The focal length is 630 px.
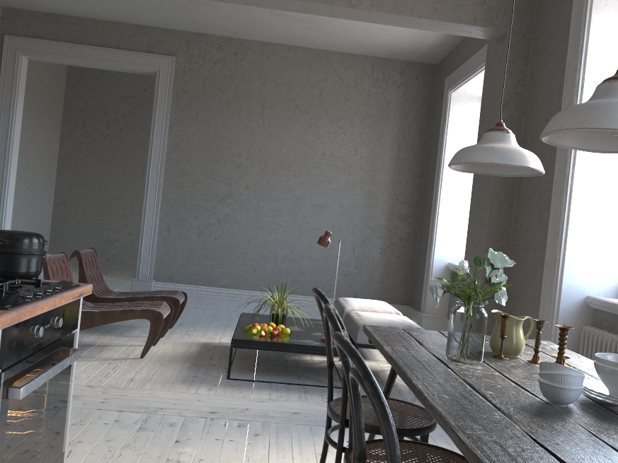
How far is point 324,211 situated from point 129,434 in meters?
4.75

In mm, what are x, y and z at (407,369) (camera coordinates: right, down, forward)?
(317, 444, 2007)

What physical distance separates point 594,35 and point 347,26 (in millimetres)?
3333

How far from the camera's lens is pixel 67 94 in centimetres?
976

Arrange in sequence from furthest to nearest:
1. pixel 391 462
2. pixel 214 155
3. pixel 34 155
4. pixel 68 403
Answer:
1. pixel 34 155
2. pixel 214 155
3. pixel 68 403
4. pixel 391 462

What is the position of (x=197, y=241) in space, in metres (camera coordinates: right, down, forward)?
(-1.33, 0.12, 7.58)

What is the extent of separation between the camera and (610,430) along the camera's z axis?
1.52 meters

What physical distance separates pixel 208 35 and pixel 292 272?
9.88 ft

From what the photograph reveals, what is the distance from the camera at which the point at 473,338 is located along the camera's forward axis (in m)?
2.16

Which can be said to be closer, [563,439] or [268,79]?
[563,439]

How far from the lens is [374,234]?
303 inches

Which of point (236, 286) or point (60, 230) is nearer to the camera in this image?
point (236, 286)

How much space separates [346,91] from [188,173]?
2.15 meters

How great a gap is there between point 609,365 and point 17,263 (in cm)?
181

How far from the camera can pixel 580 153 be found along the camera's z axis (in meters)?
3.78

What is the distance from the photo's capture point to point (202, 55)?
7547 mm

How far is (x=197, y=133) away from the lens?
7561mm

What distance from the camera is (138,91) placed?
387 inches

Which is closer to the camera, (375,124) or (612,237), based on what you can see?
(612,237)

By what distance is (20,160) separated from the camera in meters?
8.40

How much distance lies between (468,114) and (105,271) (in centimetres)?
605

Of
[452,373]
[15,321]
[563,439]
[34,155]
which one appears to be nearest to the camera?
[563,439]

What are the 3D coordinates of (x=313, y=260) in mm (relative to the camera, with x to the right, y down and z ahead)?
(53, 354, 7664)
